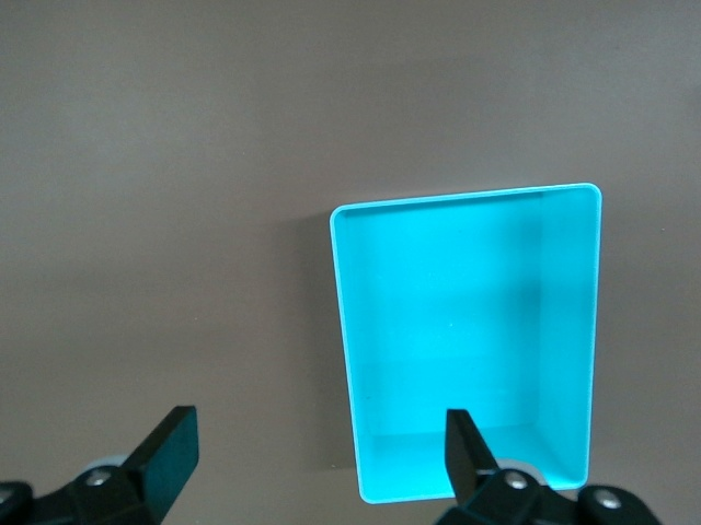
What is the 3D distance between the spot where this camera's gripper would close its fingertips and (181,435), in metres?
0.053

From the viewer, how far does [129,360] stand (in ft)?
1.712

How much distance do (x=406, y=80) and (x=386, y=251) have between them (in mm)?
185

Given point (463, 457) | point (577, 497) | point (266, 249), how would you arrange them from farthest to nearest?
point (266, 249), point (463, 457), point (577, 497)

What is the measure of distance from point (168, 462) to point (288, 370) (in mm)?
403

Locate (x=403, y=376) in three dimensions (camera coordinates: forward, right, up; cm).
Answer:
(52.3, 6.2, -13.9)

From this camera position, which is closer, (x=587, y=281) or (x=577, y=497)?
(x=577, y=497)

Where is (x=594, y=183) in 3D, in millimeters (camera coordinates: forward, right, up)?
(466, 267, 90)

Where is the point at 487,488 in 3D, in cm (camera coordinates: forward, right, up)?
(10.3, 3.3, -5.5)

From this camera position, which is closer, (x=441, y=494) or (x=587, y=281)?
(x=587, y=281)

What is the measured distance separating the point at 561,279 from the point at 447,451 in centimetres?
35.5

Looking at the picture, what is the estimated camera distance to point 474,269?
49.0 cm

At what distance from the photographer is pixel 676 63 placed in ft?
1.434

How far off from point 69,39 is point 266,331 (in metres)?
0.378

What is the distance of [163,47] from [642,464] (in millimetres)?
762

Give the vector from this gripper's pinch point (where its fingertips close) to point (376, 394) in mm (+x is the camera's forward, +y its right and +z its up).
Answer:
(366, 40, -103)

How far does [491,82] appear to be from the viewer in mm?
444

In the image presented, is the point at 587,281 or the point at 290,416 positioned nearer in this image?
the point at 587,281

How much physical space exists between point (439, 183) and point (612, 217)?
0.658ft

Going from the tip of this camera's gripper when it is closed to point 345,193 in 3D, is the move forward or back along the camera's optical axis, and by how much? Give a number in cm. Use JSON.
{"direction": "forward", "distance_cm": 30.8}

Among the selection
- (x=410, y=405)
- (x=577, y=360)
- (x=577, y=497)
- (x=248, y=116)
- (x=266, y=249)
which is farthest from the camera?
(x=410, y=405)

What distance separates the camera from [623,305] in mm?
497

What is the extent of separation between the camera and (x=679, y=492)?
55.5 cm

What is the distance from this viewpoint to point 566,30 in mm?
431

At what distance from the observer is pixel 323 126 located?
456 millimetres

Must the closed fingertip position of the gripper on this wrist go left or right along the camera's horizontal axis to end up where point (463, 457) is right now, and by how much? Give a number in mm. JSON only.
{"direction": "right", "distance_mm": 43}

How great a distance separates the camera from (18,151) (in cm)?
46.6
